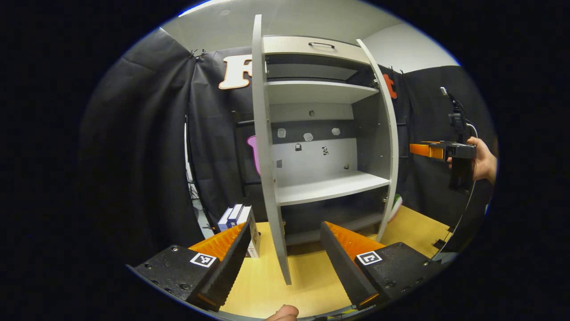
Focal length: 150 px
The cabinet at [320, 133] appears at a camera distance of 0.724 meters.
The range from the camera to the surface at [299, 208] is 0.761 meters.
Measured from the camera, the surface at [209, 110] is 0.692 meters away.
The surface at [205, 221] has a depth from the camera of 0.801 meters.
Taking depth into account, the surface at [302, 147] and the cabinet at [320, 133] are 0.133 meters apart.
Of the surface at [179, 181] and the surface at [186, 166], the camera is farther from the surface at [186, 166].
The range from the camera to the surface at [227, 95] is 0.697 meters.
